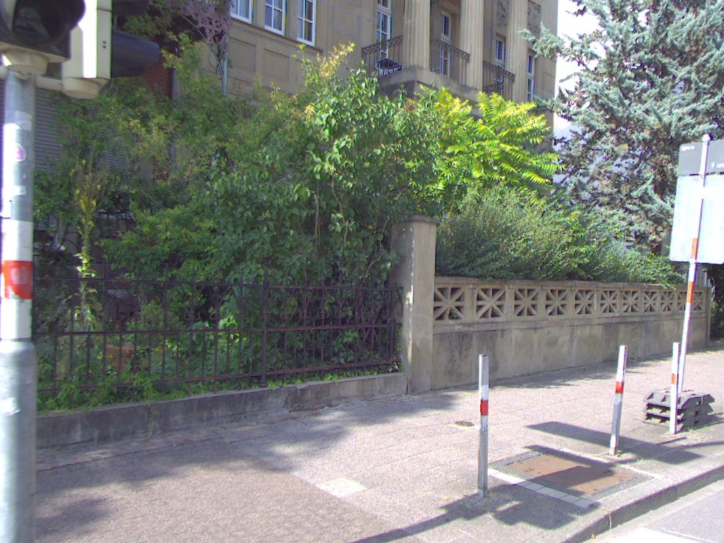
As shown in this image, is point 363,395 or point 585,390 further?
point 585,390

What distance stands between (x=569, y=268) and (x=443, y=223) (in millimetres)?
2173

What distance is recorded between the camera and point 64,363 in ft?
19.2

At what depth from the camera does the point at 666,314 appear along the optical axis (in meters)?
13.5

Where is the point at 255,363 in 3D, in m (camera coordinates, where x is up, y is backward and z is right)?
(-0.88, -6.64, -1.05)

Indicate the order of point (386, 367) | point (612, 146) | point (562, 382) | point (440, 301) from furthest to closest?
point (612, 146), point (562, 382), point (440, 301), point (386, 367)

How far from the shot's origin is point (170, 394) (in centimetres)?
576

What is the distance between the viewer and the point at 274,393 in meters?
6.50

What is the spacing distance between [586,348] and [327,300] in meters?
5.51

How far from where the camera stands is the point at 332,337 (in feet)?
24.2

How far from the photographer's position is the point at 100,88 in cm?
287

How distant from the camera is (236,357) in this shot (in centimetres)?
653

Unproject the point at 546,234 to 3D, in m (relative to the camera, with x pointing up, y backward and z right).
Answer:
(0.52, -10.01, 2.76)

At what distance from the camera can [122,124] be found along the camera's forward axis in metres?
8.29

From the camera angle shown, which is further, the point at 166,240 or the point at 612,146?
the point at 612,146

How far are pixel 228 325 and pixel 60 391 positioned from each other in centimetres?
221

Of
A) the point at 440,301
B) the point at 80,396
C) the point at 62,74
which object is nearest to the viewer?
the point at 62,74

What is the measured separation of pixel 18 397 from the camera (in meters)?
5.46

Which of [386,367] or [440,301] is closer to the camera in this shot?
[386,367]

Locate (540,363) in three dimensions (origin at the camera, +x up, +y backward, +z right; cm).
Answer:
(-133, -1004, 269)

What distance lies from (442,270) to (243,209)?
3.08m

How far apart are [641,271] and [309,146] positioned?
801 cm

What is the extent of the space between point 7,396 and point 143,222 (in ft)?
11.4
